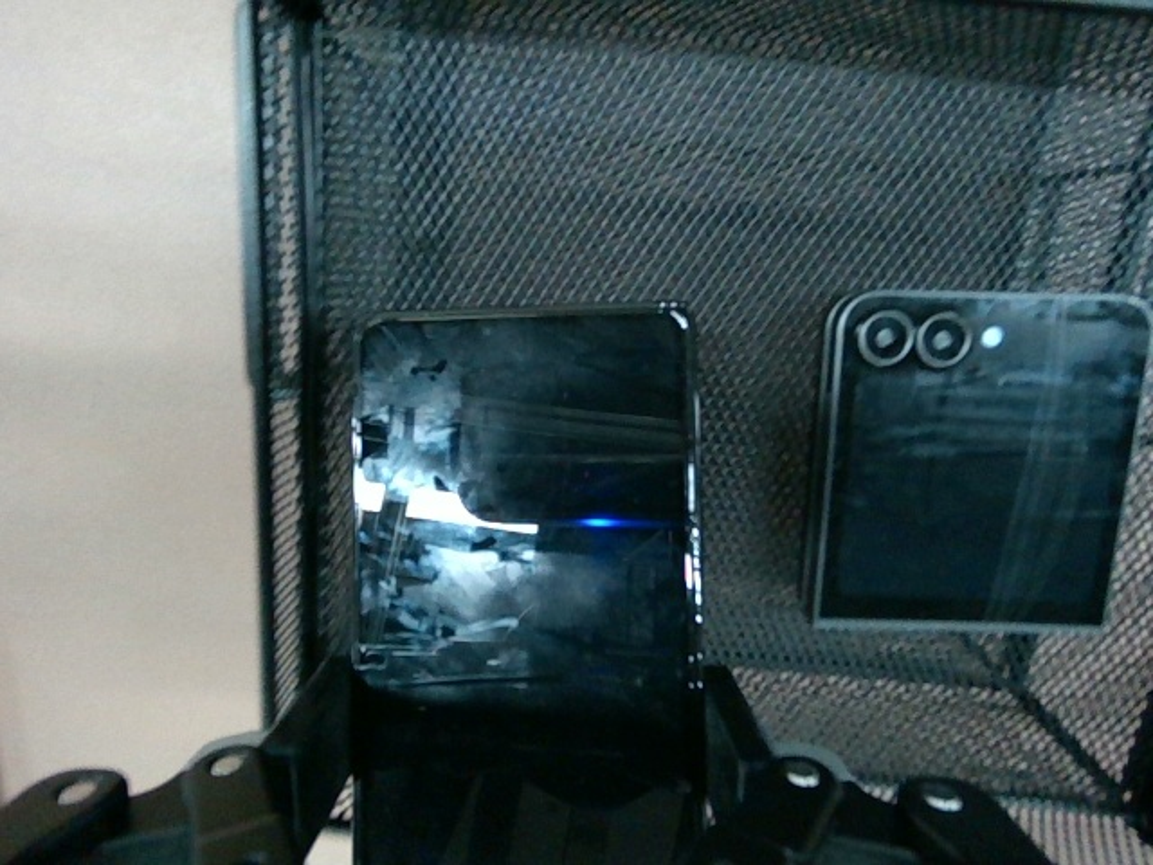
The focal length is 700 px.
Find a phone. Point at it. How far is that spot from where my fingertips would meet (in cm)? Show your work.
Where the fingertips would meet: pixel (535, 689), depth ≈ 16.4 cm
Phone: pixel (979, 418), depth ≈ 15.7 cm
Forward = object depth - fingertip depth = 15.7 - 16.4 = -0.7 cm
Right of the fingertips ≈ 10.1 cm
Down from the fingertips ≈ -6.3 cm
Total distance = √(forward² + right² + down²) = √((-0.7)² + 10.1² + (-6.3)²) = 11.9 cm
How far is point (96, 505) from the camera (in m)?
0.320
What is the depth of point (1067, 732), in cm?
22.3
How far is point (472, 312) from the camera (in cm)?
14.8
